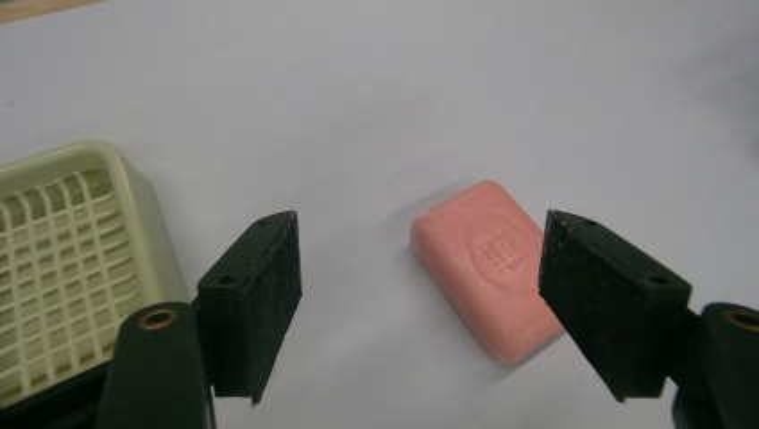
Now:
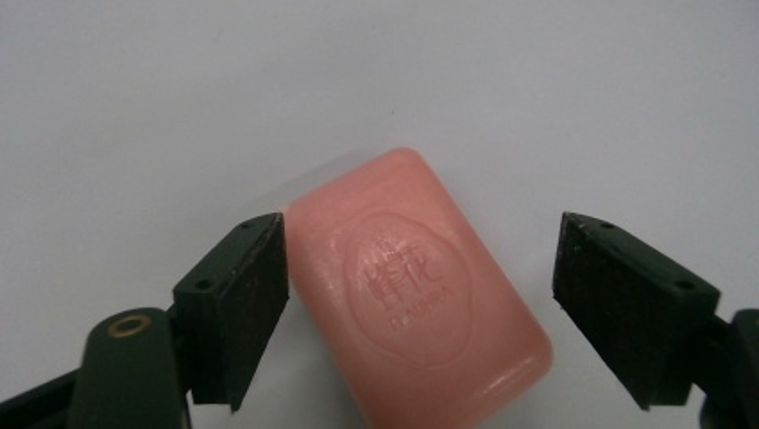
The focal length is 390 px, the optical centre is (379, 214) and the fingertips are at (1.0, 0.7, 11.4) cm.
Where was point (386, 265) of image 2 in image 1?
[491, 242]
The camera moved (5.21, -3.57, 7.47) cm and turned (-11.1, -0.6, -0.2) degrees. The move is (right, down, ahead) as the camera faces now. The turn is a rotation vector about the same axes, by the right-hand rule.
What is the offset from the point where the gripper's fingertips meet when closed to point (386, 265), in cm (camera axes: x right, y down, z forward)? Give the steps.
In image 1: (491, 242)
Lens distortion: small
Without the rotation = (491, 242) rotated by (11.1, 0.6, 0.2) degrees = (496, 167)
Disparity in x = 496 - 386 = 110 px
Pixels from centre = 496 - 379 = 117 px
Depth = (focal length * move right - pixels from centre * move ahead) / disparity = (390 * 5.21 - 117 * 7.47) / 110 = (2031.9 - 873.99) / 110 = 1157.91 / 110 = 10.5 cm
Right of the camera = (x - centre x) * depth / focal length = (386 - 379) * 10.5 / 390 = 0.2 cm
Down from the camera = (y - centre y) * depth / focal length = (265 - 214) * 10.5 / 390 = 1.4 cm
From the fingertips = (right, down, depth) - fingertips = (0.2, 1.4, 10.5) - (1.0, 0.7, 11.4) = (-0.8, 0.7, -0.9) cm
Between the fingers? yes
